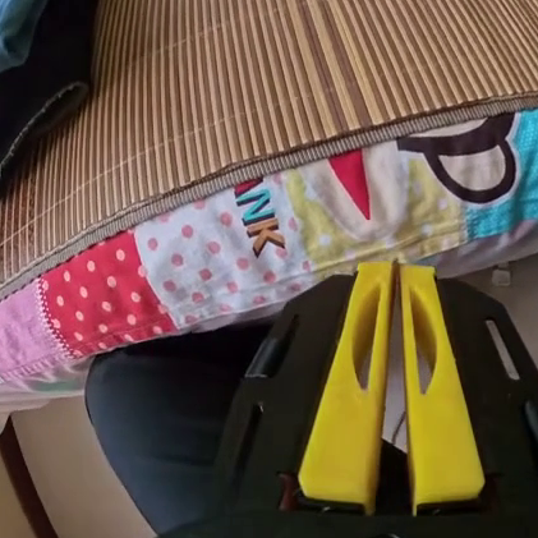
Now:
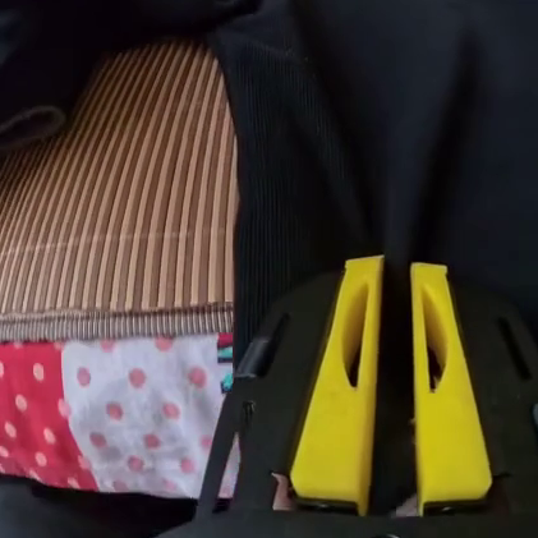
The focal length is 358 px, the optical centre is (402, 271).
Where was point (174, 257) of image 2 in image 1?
[196, 147]
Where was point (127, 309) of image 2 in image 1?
[171, 189]
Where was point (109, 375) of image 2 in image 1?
[169, 236]
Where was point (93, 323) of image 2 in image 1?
[151, 206]
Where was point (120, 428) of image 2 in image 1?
[183, 272]
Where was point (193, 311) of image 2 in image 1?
[215, 175]
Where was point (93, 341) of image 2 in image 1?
[154, 218]
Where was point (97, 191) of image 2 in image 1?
[130, 123]
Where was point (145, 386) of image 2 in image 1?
[194, 235]
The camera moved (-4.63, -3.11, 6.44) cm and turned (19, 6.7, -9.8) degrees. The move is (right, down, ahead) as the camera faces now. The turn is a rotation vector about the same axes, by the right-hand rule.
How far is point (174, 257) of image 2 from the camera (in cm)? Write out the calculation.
In image 1: (196, 147)
Lens distortion: too large to triangulate
Depth by eye ~ 14.7 cm
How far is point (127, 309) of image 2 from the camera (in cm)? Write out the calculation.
In image 1: (171, 189)
Lens distortion: too large to triangulate
Depth by eye ~ 13.0 cm
